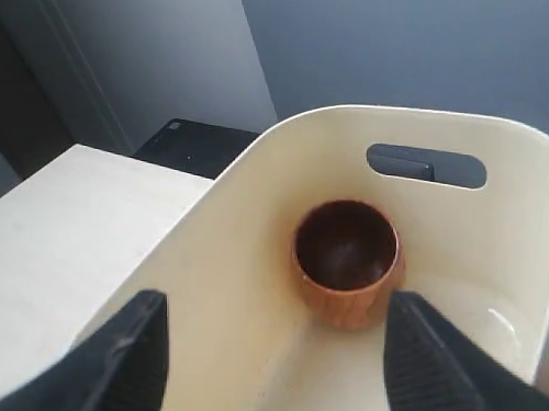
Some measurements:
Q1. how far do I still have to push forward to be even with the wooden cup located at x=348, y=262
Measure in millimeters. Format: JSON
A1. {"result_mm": 239}

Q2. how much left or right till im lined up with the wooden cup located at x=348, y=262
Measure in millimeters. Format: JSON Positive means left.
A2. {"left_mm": -51}

